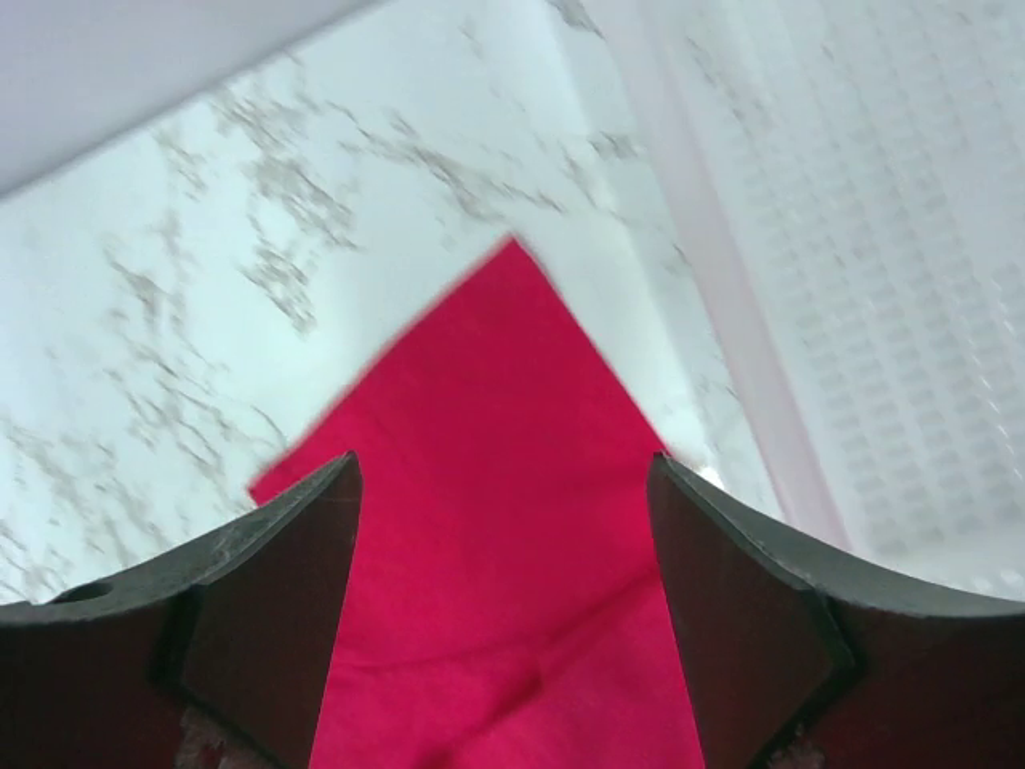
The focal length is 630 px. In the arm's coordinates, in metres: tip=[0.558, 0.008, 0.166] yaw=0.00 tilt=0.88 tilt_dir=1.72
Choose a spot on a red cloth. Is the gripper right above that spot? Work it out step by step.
Red cloth: at (503, 641)
Where the gripper would land: (559, 430)
Offset right in the image ≈ -0.028 m
Offset up in the image ≈ -0.103 m
Image right, in the arm's axes = (cos(yaw), sin(yaw)) = (cos(0.00), sin(0.00)) = (1.000, 0.000)
Image up, in the arm's axes = (-sin(yaw), cos(yaw)) = (0.000, 1.000)
Move = offset right × image right + offset up × image up = -0.028 × (1.000, 0.000) + (-0.103) × (0.000, 1.000) = (-0.028, -0.103) m
New position = tip + move = (0.558, 0.008) + (-0.028, -0.103) = (0.530, -0.095) m
Length of the move = √((-0.028)² + (-0.103)²) = 0.107 m
Lined up (within 0.02 m)? 0.107 ≥ 0.02, so no
